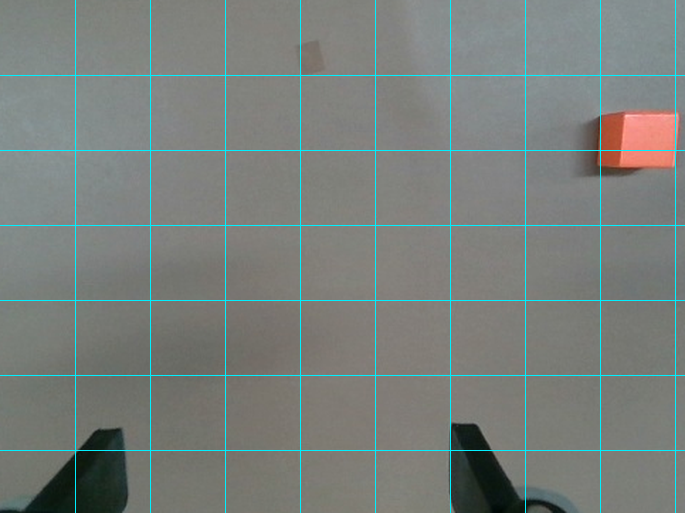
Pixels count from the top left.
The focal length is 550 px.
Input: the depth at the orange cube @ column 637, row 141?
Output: 48.6 cm
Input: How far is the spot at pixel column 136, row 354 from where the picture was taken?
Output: 58.7 cm
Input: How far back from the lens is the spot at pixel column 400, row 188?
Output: 54.6 cm
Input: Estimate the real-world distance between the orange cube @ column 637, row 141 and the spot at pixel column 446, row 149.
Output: 16.7 cm
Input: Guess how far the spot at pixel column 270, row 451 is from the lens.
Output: 60.6 cm
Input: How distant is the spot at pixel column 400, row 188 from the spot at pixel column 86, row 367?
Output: 38.8 cm
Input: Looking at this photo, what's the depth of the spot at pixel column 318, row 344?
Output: 58.0 cm
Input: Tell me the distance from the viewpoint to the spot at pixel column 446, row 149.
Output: 53.7 cm
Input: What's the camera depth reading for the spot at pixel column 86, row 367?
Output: 59.2 cm
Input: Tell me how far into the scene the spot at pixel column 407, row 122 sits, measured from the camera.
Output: 53.3 cm
